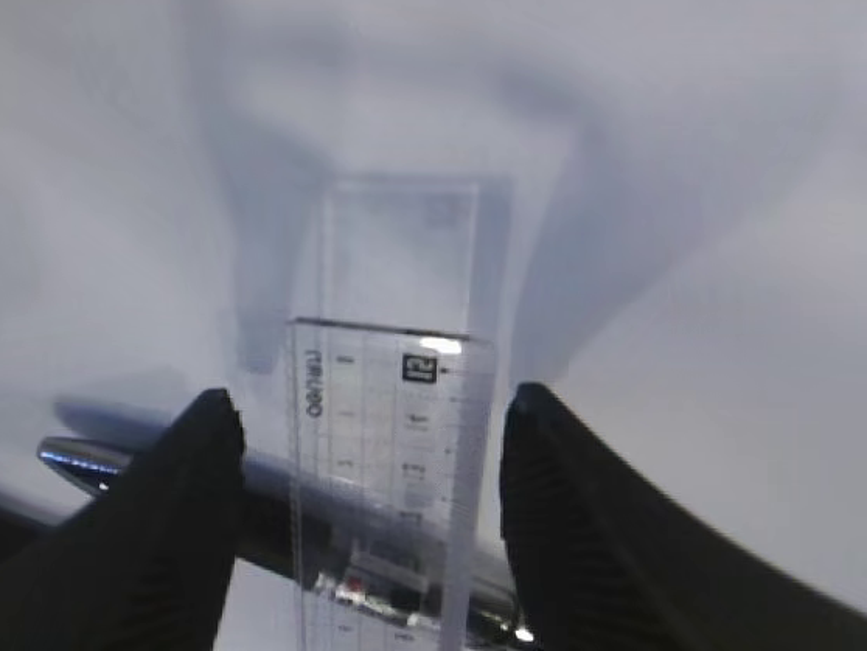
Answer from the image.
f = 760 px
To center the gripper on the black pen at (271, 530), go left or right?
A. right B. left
B.

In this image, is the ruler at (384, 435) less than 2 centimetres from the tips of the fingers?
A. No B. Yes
B.

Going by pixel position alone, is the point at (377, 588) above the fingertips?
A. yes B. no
B.

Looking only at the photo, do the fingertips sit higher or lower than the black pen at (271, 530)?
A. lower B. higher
B.

